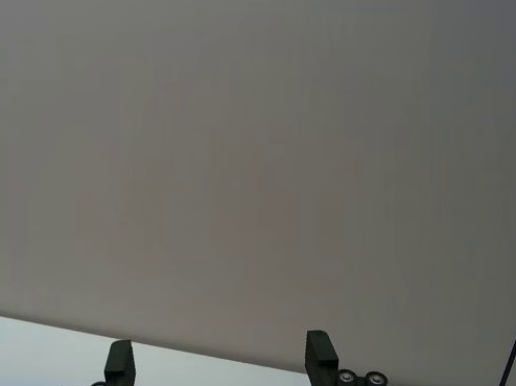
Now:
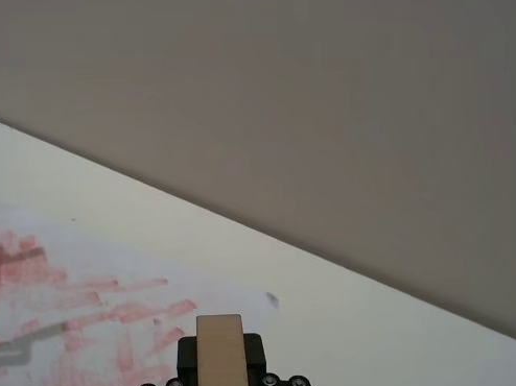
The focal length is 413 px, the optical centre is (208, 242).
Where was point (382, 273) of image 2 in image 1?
[242, 355]
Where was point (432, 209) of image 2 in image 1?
[257, 300]
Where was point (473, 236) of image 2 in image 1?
[287, 313]
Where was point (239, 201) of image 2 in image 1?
[126, 324]
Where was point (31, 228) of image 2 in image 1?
out of view
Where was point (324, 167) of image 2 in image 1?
[181, 286]
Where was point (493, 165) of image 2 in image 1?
[279, 266]
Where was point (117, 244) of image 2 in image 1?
[27, 379]
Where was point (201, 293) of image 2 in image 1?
out of view
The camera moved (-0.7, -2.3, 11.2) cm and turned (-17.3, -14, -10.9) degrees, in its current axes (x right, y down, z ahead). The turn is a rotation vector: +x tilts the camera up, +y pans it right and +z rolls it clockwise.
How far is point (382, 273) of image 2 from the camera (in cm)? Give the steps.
Match in image 1: (242, 355)
Lens distortion: small
Without the rotation = (242, 355) rotated by (17.3, 14, 10.9) degrees = (334, 244)
Parallax in x = 334 - 382 = -48 px
Pixels from centre = 334 - 208 = 126 px
Depth = (focal length · move right - pixels from centre · move ahead) / parallax = (413 · (-0.7) - 126 · 11.2) / (-48) = (-289.1 - 1411.2) / (-48) = -1700.3 / (-48) = 35.4 cm
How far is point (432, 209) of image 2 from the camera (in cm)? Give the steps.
Match in image 1: (257, 300)
Lens distortion: small
Without the rotation = (257, 300) rotated by (17.3, 14, 10.9) degrees = (364, 193)
Parallax in x = 364 - 432 = -68 px
Pixels from centre = 364 - 208 = 156 px
Depth = (focal length · move right - pixels from centre · move ahead) / parallax = (413 · (-0.7) - 156 · 11.2) / (-68) = (-289.1 - 1747.2) / (-68) = -2036.3 / (-68) = 29.9 cm
